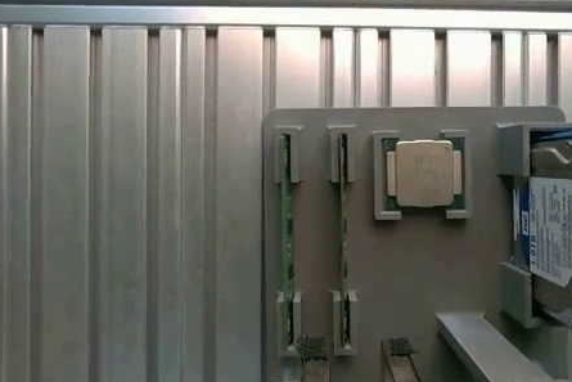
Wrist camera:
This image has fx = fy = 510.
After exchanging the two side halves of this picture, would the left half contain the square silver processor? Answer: yes
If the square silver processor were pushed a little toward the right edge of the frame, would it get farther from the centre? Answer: yes
